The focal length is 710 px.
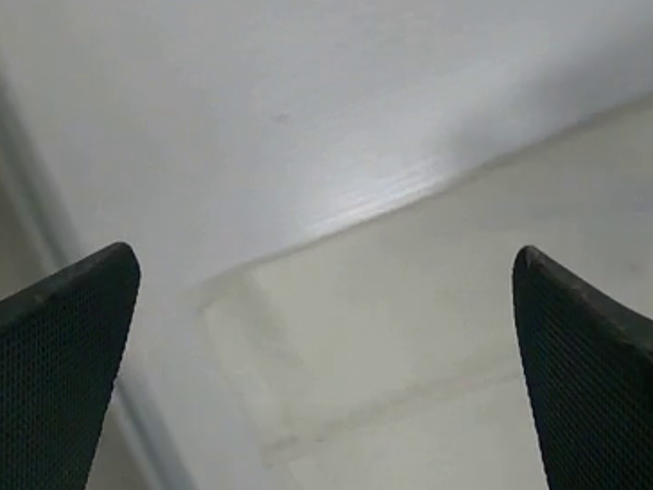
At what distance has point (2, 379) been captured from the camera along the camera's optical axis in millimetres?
98

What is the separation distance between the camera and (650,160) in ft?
1.077

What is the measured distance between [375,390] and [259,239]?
0.345 ft

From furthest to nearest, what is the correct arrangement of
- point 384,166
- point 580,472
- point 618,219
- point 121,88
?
point 121,88 > point 384,166 > point 618,219 > point 580,472

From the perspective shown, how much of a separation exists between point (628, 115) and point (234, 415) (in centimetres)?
27.3

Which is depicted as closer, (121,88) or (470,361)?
(470,361)

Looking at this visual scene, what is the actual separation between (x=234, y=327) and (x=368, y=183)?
0.117 metres

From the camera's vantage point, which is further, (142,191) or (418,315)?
(142,191)

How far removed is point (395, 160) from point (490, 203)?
0.178 ft

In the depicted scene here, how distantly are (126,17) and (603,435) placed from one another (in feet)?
1.257

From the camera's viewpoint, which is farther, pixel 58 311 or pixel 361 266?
pixel 361 266

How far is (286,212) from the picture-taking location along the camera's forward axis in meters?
0.394

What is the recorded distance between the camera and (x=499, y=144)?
1.149 ft

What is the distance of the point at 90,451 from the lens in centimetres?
13.2

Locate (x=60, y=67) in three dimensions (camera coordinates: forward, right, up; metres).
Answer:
(0.429, -0.164, 0.109)

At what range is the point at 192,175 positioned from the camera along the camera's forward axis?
1.344 ft

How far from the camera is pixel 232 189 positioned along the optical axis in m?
0.403

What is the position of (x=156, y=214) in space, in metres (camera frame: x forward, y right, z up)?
(0.422, -0.100, 0.019)

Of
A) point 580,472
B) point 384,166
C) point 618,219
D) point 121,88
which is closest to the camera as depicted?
point 580,472

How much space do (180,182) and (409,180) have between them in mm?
137

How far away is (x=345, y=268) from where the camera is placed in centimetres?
38.8

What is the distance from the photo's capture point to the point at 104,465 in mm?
460

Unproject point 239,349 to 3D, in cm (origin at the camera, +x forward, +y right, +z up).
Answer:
(41.7, -5.0, -5.9)
